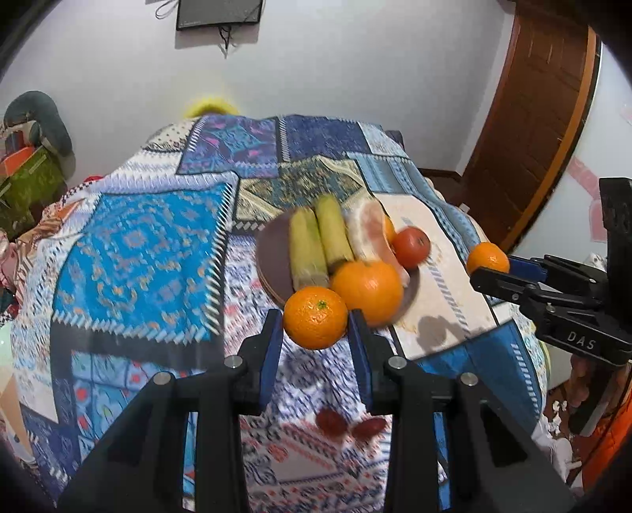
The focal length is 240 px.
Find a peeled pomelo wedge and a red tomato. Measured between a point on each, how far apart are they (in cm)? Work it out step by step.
Peeled pomelo wedge: pixel (365, 221), depth ≈ 25.7 cm
Red tomato: pixel (411, 244), depth ≈ 26.0 cm
Gap in the image plane ≈ 5.9 cm
Depth gap = 26.0 - 25.7 = 0.3 cm
Total distance = √(gap in the image plane² + depth gap²) = √(5.9² + 0.3²) = 5.9 cm
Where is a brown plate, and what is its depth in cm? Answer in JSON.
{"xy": [273, 239], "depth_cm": 28.2}
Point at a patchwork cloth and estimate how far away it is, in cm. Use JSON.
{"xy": [145, 283], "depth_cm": 21.5}
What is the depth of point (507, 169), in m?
1.41
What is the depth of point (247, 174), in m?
0.41
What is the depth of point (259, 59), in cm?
90.2
